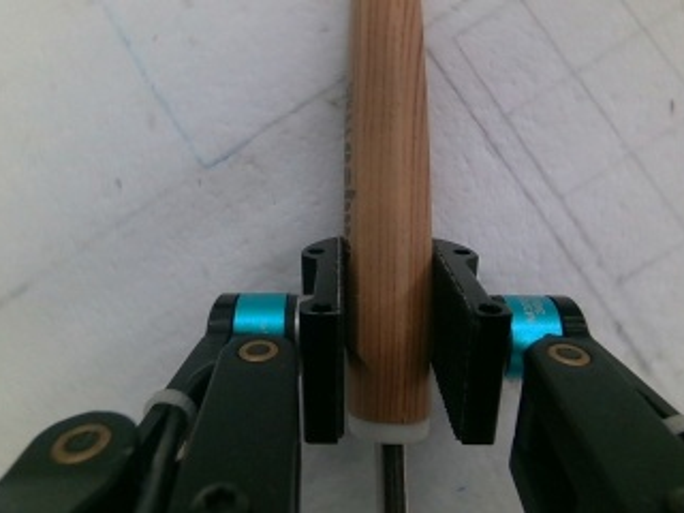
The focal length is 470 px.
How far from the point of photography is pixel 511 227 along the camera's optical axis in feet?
0.363

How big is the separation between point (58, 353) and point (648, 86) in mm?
161

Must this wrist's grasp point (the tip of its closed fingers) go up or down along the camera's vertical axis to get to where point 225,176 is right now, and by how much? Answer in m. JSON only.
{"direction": "up", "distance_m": 0.028}

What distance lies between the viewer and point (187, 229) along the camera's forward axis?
0.118 metres

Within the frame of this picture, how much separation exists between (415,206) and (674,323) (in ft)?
0.234

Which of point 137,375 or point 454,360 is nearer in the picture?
point 454,360

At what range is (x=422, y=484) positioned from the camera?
10.8cm

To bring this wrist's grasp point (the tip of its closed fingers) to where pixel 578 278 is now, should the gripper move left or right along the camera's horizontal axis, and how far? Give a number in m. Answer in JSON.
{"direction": "right", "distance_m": 0.046}

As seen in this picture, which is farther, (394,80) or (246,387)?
(394,80)

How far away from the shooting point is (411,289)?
3.19 inches

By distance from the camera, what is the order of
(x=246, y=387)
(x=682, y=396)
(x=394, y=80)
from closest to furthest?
(x=246, y=387) → (x=394, y=80) → (x=682, y=396)

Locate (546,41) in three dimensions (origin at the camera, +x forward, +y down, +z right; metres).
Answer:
(0.114, -0.053, 0.050)

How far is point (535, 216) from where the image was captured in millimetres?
110

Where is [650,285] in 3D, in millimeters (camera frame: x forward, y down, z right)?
(107, 7, 71)

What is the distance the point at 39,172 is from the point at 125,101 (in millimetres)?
30

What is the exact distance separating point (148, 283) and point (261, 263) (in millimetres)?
30

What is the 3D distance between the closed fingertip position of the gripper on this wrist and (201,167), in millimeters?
55

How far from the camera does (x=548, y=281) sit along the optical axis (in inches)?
4.29

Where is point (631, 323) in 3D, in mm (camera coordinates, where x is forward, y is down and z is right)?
(107, 16, 67)

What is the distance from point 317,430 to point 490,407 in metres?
0.028

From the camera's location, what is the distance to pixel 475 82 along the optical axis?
0.114 meters

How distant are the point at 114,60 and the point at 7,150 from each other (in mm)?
38

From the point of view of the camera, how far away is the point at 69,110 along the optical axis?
123mm

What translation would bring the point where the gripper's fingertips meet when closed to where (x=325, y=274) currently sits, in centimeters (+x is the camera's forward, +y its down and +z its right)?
(-3.7, -0.4, -1.2)

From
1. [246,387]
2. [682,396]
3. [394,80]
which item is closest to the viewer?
[246,387]

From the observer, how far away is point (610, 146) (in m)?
0.110
